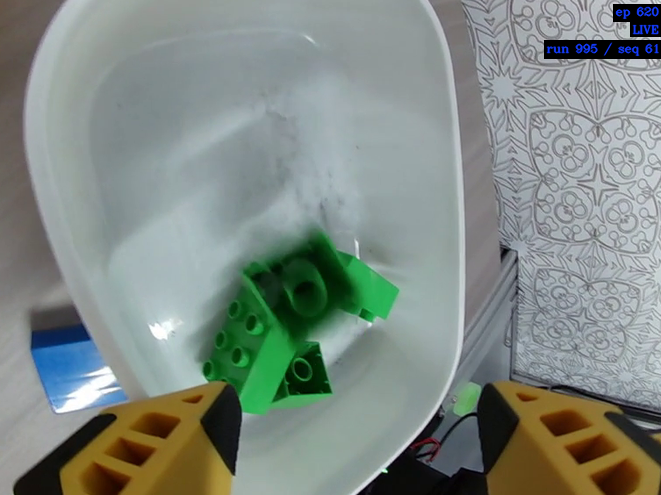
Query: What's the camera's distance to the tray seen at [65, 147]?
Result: About 10.0 cm
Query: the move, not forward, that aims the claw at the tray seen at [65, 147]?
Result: Left: 10.4 cm, up: 6.7 cm
